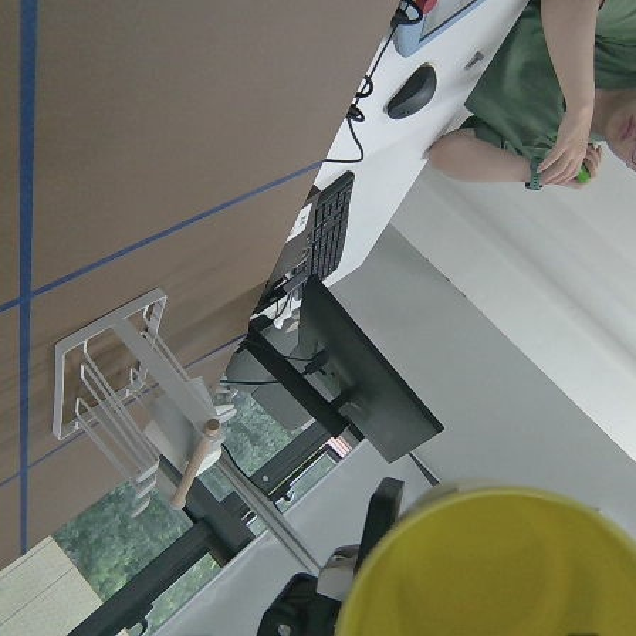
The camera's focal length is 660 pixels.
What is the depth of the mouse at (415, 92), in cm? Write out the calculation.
Physical size ≈ 10.2 cm
Edge pixels: (393, 118), (434, 71)
Size in pixels = √((434 − 393)² + (118 − 71)²) = 62 px
Depth = focal length × physical size ÷ size in pixels = 660 × 10.2 ÷ 62 = 108.6 cm
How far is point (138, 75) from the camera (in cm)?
46.3
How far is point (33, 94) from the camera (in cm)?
40.6
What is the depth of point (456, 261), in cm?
248.6
